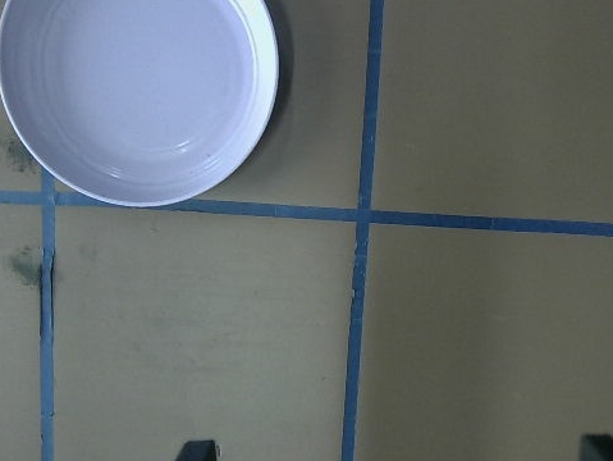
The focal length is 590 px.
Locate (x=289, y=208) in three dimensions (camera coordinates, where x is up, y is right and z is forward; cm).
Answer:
(1.7, -1.2, 45.3)

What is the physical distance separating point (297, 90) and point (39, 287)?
0.827ft

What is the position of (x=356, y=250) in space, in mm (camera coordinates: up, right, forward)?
(-15, 38, 452)

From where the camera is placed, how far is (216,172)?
0.435 m

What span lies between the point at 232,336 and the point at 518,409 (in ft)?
0.763

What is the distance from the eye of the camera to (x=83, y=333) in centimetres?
47.8

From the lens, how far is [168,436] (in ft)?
1.580

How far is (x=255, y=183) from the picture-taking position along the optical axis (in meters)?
0.453

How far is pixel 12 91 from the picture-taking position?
438 millimetres

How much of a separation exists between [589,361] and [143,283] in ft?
1.154

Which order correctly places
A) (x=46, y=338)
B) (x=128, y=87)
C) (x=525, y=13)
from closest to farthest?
(x=525, y=13) < (x=128, y=87) < (x=46, y=338)

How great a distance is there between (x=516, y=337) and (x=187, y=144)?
0.291m

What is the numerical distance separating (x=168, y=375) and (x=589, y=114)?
38.0cm

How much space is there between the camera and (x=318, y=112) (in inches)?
17.43

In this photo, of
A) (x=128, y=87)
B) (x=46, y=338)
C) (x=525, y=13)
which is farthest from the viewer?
(x=46, y=338)

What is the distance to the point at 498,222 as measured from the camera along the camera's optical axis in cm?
44.0

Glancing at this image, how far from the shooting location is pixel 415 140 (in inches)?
17.27

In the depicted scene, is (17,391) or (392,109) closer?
(392,109)

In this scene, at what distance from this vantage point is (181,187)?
1.442ft

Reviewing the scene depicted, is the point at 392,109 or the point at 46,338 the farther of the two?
the point at 46,338

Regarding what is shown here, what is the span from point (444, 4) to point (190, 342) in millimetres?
320

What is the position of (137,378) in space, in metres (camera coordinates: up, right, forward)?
(-0.117, -0.133, 0.478)

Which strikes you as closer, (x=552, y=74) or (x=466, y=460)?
(x=552, y=74)
